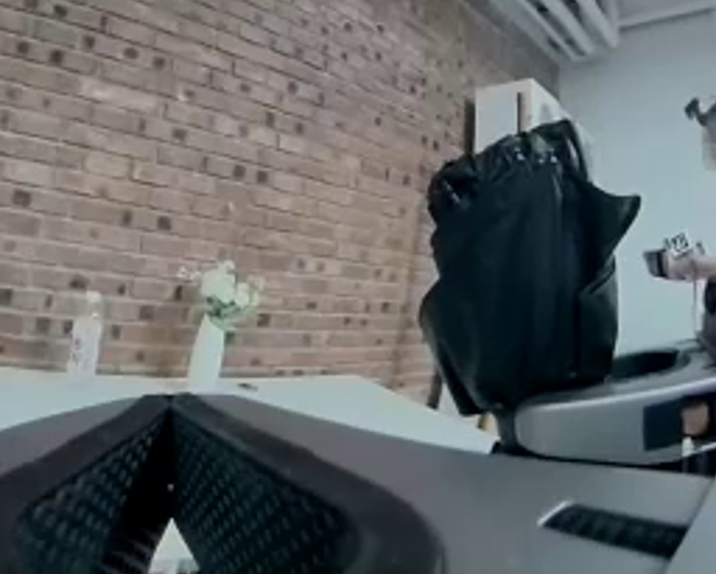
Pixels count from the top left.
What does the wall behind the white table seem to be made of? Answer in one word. Brick
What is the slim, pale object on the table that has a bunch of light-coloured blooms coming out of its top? It is a vase holding flowers.
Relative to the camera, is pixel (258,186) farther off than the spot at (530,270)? yes
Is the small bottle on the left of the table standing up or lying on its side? The bottle is standing upright.
